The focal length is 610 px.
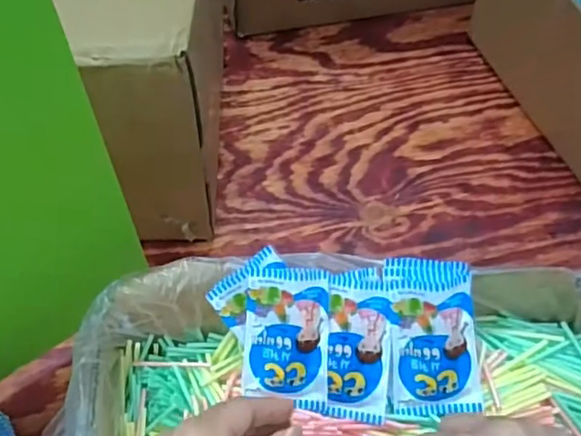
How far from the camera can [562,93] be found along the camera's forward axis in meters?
0.768

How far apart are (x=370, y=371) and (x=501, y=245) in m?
0.314

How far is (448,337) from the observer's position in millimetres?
456

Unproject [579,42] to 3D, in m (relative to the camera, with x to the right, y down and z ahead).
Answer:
(0.314, -0.192, 0.686)

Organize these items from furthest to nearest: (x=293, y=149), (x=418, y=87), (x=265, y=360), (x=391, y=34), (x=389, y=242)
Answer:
(x=391, y=34) > (x=418, y=87) > (x=293, y=149) > (x=389, y=242) > (x=265, y=360)

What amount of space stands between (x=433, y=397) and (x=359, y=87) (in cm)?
53.8

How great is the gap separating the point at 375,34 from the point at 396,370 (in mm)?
667

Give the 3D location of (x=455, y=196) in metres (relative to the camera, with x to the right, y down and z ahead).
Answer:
(0.198, -0.026, 0.751)

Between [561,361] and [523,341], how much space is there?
1.23 inches

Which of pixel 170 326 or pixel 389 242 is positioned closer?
pixel 170 326

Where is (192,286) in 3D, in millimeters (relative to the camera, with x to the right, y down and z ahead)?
(-76, 53, 465)

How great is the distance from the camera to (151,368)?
1.589ft

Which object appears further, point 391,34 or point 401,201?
point 391,34

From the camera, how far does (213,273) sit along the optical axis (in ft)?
1.535

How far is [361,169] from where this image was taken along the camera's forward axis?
2.572 ft

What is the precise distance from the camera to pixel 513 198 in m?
0.757

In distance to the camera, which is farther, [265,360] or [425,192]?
[425,192]

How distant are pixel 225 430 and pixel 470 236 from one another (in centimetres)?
46.2

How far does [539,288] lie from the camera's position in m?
0.492

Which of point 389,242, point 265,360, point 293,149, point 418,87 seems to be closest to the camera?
point 265,360

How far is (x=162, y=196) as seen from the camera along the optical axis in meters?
0.635

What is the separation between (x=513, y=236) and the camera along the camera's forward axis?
28.23 inches

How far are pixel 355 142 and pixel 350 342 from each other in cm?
40.8
